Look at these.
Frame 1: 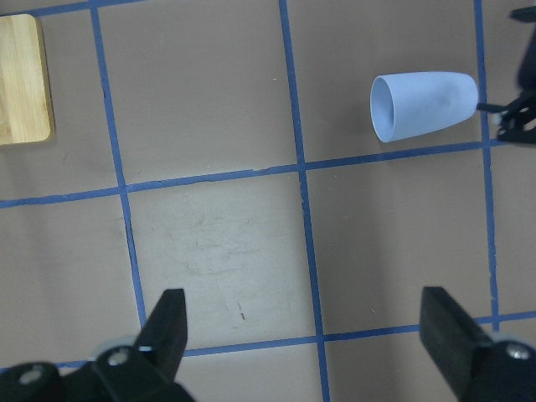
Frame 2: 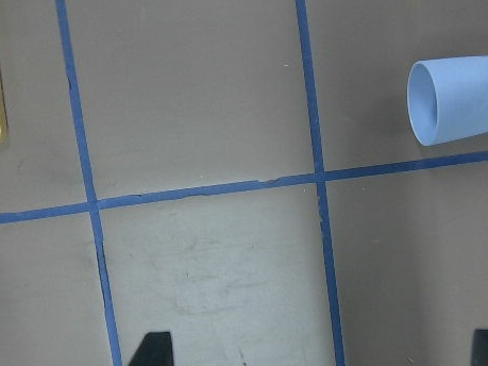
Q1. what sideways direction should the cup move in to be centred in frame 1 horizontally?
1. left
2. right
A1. 1

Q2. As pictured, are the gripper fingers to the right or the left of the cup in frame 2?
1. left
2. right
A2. 1

